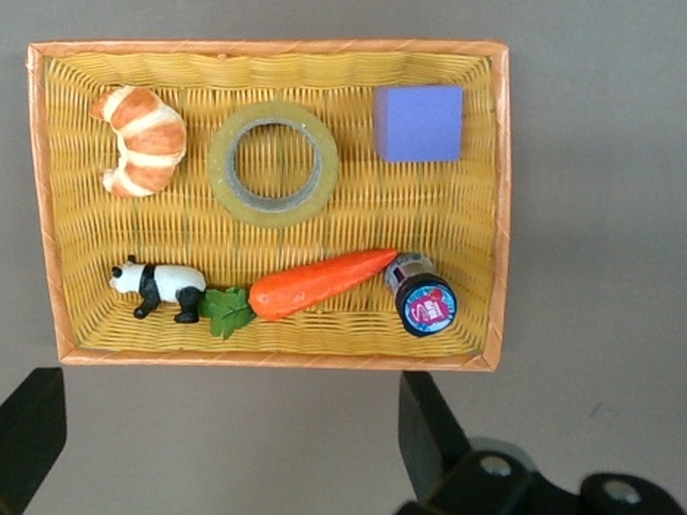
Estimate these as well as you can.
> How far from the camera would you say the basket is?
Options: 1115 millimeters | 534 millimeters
534 millimeters
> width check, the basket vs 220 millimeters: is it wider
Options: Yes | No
Yes
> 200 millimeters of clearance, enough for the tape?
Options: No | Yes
Yes
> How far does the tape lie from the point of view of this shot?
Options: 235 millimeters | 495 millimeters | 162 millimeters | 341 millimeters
495 millimeters
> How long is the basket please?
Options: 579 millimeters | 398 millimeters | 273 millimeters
398 millimeters
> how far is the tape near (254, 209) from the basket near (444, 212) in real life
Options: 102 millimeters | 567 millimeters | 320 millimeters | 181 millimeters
181 millimeters
